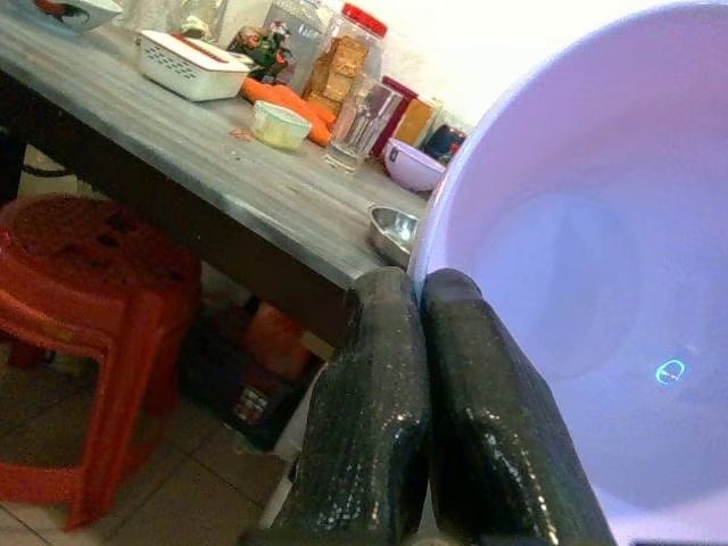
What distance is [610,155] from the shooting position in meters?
0.128

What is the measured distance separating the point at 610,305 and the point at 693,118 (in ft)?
0.185

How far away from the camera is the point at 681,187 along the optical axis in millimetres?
134

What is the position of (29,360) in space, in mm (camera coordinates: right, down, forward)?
(-697, 195, 954)

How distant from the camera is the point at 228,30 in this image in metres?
1.110

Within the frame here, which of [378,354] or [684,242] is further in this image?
[684,242]

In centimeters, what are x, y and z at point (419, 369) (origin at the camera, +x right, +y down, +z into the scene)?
(0.8, 1.4, 6.4)

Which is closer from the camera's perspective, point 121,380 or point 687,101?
point 687,101

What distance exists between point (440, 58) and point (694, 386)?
0.997 meters

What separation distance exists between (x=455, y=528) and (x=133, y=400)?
30.01 inches

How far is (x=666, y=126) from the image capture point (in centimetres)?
12.3

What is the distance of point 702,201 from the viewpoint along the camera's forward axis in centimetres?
13.4

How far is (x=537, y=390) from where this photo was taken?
0.063m

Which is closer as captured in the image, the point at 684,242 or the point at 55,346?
the point at 684,242

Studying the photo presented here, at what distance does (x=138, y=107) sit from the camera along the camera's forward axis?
521mm

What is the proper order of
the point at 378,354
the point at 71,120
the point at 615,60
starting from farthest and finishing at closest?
the point at 71,120 > the point at 615,60 > the point at 378,354

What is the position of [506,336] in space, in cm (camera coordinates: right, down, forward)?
(2.2, 1.1, 7.1)

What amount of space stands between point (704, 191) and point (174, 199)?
1.415ft

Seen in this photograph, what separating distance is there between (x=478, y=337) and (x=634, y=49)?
0.073 m

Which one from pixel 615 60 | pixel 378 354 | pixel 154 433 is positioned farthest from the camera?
pixel 154 433

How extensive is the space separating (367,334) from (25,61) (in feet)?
1.859

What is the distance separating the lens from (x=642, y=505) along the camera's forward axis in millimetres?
138

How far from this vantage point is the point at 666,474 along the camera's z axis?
14.1 cm
